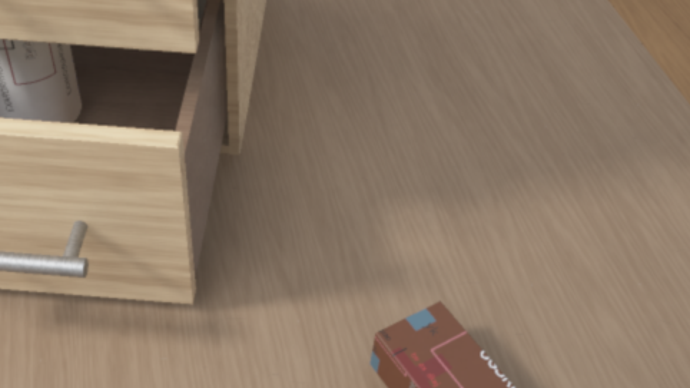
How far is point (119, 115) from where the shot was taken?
63.8cm

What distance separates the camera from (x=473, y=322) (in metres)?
0.545

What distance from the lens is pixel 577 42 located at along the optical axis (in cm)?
76.3

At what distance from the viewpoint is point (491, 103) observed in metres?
0.696

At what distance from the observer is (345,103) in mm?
683

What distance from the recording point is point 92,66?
0.673m

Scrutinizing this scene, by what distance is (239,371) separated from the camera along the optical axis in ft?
1.660

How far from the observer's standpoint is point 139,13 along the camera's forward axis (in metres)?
0.446

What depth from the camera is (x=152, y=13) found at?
17.53 inches
